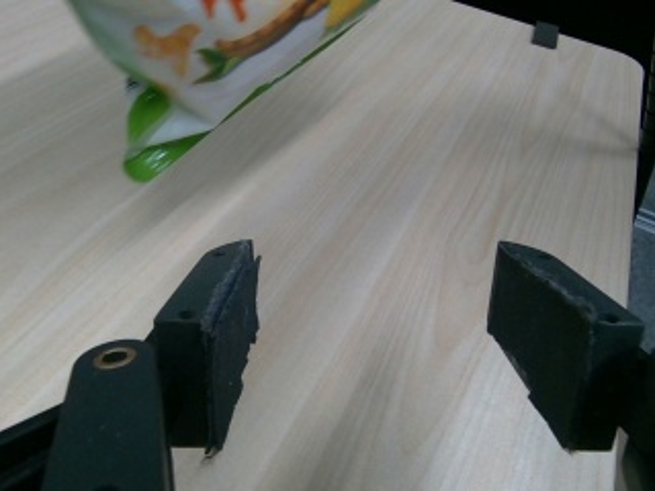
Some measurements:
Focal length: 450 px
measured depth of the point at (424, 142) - 26.5cm.
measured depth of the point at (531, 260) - 9.2cm.
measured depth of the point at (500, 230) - 22.4cm.
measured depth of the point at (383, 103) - 28.8cm.
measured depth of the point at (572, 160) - 26.9cm.
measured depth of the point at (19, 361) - 16.0cm.
